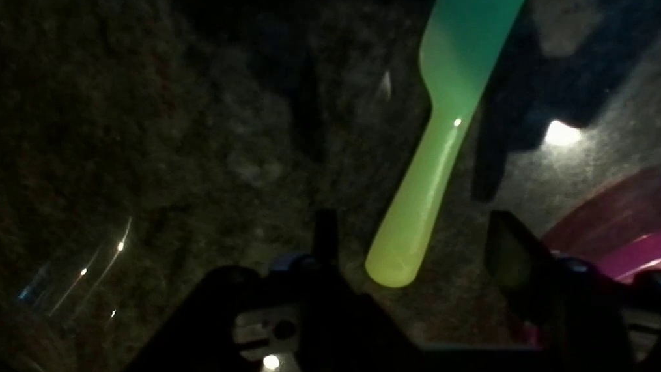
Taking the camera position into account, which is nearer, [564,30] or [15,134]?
[564,30]

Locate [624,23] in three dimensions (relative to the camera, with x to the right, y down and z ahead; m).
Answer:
(0.079, -0.044, 0.131)

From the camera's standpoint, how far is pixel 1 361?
1.291 feet

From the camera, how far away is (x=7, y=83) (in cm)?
19.1

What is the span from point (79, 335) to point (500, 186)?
0.986 ft

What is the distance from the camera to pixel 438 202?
0.180 m

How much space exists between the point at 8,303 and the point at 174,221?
182mm

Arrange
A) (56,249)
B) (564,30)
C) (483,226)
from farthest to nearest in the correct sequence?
(56,249)
(483,226)
(564,30)

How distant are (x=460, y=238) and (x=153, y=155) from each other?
0.132 m

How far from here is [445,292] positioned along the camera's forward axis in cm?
21.6

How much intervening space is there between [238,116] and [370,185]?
57 mm

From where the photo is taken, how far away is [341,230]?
20.5cm

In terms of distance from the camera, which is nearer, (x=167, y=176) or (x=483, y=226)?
(x=483, y=226)

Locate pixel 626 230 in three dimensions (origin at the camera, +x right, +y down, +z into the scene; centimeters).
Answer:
(10.4, 1.6, 17.0)

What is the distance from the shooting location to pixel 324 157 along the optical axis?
0.182 metres

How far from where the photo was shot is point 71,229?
9.75 inches

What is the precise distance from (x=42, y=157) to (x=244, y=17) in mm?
128

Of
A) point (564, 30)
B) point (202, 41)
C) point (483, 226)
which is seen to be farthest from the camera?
point (483, 226)

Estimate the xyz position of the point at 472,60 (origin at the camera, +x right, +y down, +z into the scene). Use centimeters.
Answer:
(4.3, -3.8, 14.4)

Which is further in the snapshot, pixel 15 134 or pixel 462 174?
pixel 15 134

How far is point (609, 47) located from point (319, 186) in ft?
0.352

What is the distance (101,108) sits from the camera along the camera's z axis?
0.621 feet

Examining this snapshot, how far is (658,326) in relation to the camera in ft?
0.373
